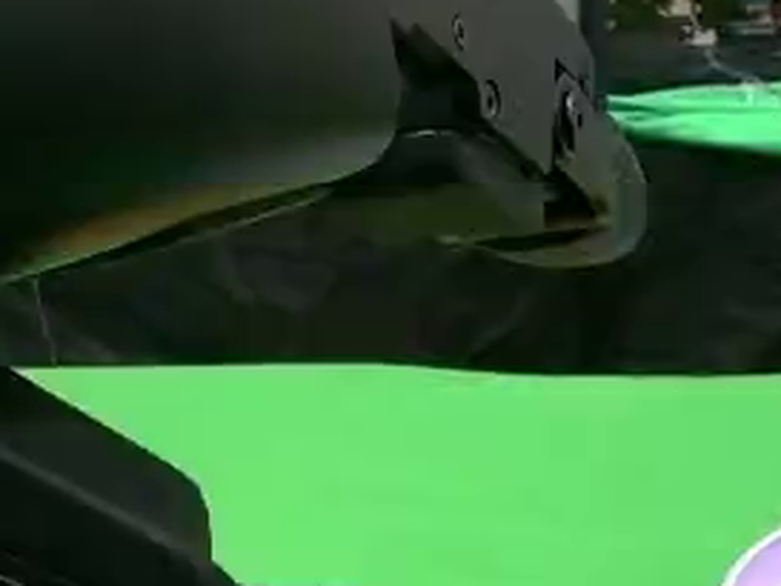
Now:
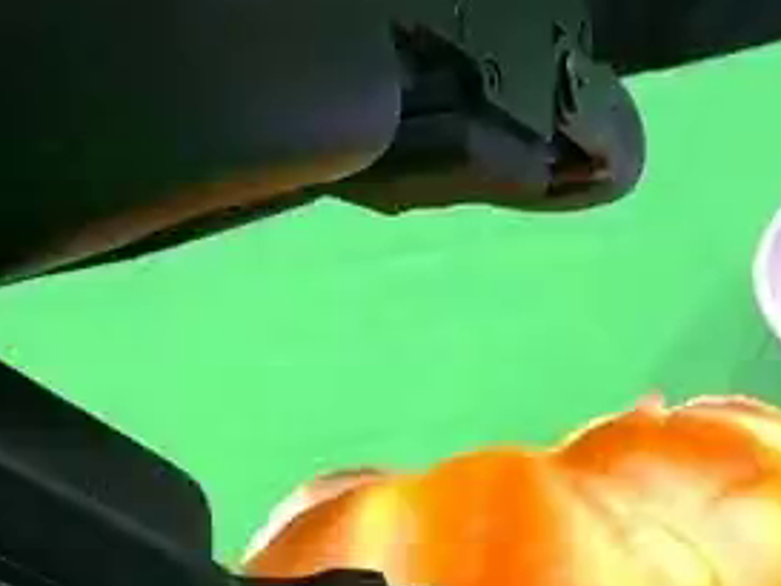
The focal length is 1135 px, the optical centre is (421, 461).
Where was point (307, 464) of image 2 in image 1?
out of view
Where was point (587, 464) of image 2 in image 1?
out of view
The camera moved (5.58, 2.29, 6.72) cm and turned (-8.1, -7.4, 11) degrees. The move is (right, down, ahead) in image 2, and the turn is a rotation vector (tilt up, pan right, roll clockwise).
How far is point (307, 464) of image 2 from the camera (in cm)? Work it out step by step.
Same point in image 1: out of view, so can't triangulate
Depth by eye ~ 29.1 cm
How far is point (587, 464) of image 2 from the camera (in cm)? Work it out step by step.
Same point in image 1: out of view, so can't triangulate
Depth by eye ~ 16.0 cm
